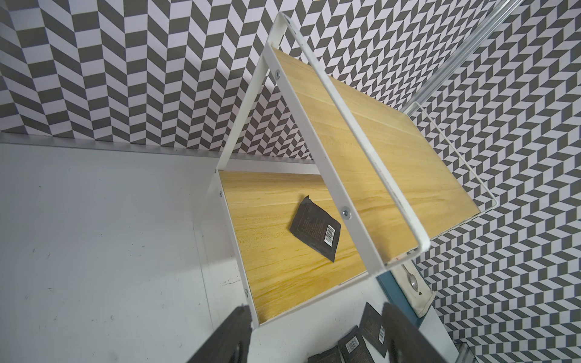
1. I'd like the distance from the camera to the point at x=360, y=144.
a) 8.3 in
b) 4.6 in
b
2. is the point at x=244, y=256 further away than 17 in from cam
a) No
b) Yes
a
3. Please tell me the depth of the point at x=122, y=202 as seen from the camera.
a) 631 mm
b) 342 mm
b
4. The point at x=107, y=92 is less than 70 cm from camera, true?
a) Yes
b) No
a
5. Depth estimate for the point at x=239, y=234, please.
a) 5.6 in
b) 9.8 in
b
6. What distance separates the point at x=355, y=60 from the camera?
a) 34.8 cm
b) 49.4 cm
b
